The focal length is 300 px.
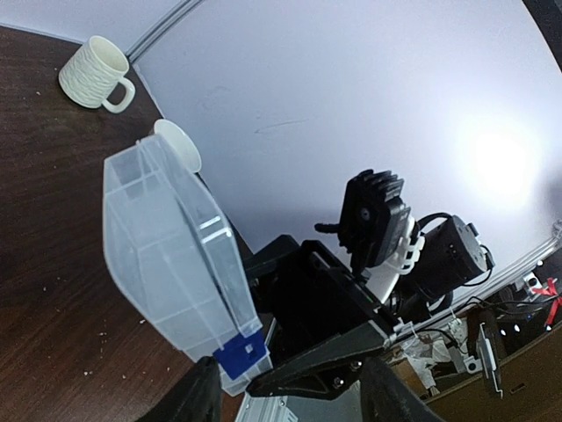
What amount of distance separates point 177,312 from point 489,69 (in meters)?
0.784

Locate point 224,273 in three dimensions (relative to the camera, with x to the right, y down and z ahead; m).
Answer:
(-0.017, 0.014, 0.075)

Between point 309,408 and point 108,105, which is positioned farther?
point 309,408

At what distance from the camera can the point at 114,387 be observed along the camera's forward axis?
22.7 centimetres

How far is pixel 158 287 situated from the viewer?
0.068m

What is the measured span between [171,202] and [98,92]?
45.9cm

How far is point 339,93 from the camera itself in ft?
2.002

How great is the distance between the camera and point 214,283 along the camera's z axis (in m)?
0.074

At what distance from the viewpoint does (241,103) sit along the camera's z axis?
2.115 ft

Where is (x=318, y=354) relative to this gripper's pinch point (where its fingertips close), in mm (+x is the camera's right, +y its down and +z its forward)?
(15, 19, 54)

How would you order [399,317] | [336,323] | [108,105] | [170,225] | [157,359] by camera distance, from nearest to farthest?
[170,225] < [336,323] < [399,317] < [157,359] < [108,105]

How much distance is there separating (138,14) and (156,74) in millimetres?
171

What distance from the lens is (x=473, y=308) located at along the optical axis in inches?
24.65

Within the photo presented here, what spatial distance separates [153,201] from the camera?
0.226 ft

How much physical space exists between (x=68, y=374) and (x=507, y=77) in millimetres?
939

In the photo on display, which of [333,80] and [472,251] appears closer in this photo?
[472,251]

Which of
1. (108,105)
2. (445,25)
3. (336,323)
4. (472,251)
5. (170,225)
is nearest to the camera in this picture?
(170,225)

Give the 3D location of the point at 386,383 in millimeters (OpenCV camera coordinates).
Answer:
(28, 47, 73)

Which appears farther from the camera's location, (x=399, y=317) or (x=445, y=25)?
(x=445, y=25)

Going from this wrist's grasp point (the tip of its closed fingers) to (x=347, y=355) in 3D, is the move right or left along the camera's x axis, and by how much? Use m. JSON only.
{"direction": "right", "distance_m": 0.031}

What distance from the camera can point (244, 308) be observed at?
8.8cm

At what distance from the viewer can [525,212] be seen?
60.3 centimetres

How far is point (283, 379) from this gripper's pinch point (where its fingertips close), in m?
0.048

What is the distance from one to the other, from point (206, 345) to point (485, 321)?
724 mm

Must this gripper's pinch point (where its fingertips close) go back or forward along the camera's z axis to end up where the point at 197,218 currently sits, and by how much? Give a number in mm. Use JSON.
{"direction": "back", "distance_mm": 26}

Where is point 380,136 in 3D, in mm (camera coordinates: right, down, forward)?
(204, -185, 621)

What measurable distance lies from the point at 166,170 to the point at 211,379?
0.066m
